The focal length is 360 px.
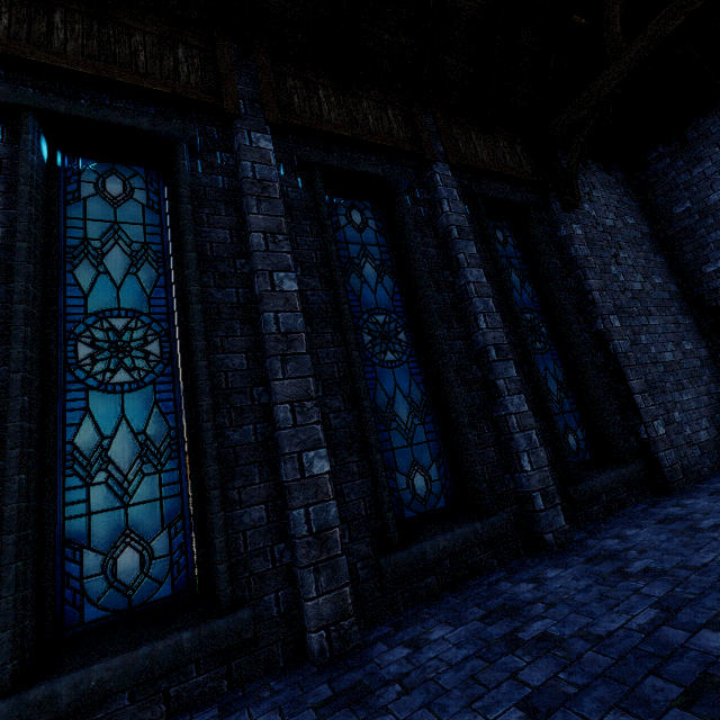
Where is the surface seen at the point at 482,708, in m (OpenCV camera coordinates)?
(0.72, 2.06, 2.13)

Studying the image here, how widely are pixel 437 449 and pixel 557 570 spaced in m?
1.75

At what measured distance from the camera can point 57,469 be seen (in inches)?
119

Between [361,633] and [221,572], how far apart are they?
144 cm

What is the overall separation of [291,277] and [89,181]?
241 centimetres

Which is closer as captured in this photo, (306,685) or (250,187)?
(306,685)

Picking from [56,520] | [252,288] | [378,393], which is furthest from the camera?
[378,393]

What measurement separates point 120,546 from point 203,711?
1.40 meters

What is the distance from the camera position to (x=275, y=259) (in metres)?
3.98

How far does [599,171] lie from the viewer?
27.9 ft

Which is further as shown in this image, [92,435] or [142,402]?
[142,402]

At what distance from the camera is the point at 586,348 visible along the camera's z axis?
6.16m

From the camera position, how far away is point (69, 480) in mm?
3043

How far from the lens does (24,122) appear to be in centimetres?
347

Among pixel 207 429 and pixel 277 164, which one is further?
pixel 277 164

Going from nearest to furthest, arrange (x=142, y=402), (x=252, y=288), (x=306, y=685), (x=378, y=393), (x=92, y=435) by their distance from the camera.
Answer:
(x=306, y=685) → (x=92, y=435) → (x=142, y=402) → (x=252, y=288) → (x=378, y=393)

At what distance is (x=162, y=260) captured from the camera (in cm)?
397

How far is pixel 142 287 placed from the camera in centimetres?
379

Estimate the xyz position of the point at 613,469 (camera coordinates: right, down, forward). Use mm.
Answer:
(3892, 1683, 5523)

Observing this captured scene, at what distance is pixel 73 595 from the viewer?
2834mm

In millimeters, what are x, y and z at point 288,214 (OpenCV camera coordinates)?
(-910, -1856, 4586)

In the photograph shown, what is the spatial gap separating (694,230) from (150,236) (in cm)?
1078

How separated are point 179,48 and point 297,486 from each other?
5.32 metres
